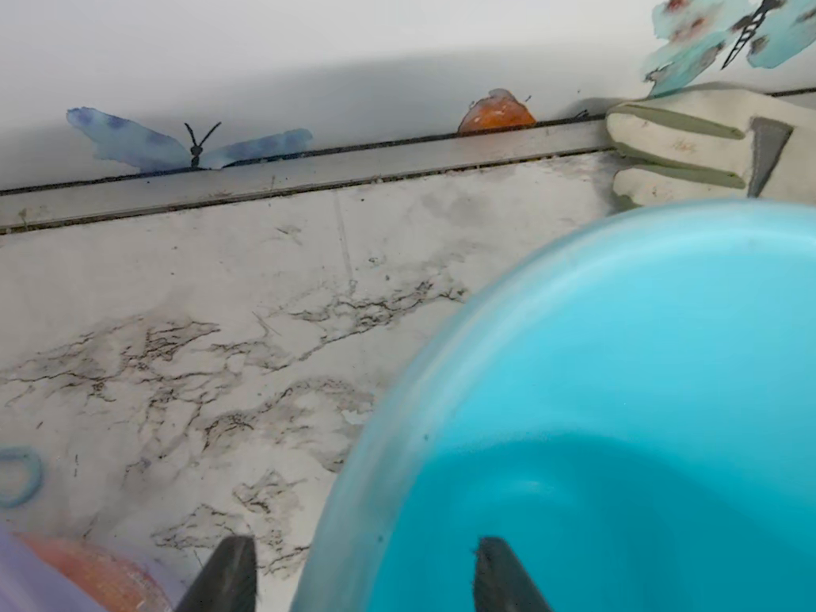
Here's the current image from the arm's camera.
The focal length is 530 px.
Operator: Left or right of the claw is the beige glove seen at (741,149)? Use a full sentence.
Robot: With the gripper as reference, the beige glove seen at (741,149) sits to the right.
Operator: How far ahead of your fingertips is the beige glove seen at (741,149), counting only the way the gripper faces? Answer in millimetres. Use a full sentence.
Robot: Only counting the approach direction, the beige glove seen at (741,149) is forward of the fingertip plane by 280 millimetres.
